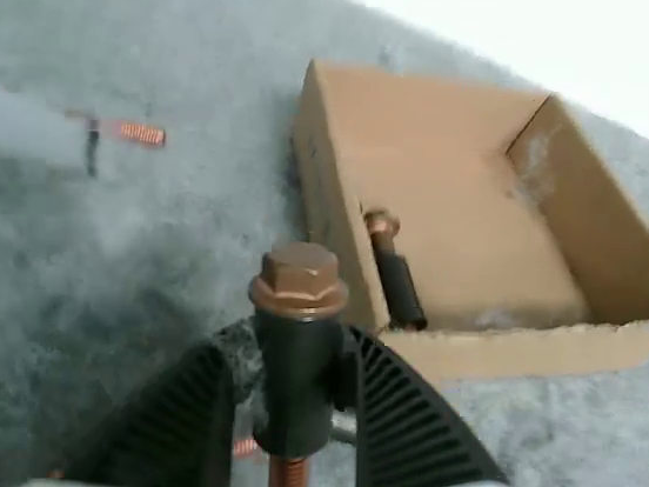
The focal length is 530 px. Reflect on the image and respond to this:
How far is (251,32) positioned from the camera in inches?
14.30

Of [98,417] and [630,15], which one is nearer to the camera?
[98,417]

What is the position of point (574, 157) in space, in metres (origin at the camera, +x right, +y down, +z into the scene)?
(0.138, -0.048, 0.294)

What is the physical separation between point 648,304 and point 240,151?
213 millimetres

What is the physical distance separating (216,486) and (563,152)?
27.9cm

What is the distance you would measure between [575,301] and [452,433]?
21.8 centimetres

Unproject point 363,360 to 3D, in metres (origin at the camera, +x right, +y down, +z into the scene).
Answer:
(0.008, 0.025, 0.112)

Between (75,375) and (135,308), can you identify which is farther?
(135,308)

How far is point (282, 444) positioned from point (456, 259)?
0.596ft

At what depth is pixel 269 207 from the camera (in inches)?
10.36

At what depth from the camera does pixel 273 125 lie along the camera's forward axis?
30.5cm

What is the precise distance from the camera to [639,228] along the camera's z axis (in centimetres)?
25.5

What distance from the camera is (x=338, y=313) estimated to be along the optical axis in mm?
110

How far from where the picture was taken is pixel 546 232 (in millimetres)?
309

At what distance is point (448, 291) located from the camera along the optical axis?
0.26 metres

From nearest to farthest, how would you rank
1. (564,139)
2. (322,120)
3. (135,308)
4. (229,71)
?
1. (135,308)
2. (322,120)
3. (564,139)
4. (229,71)

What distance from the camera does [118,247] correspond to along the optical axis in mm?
224
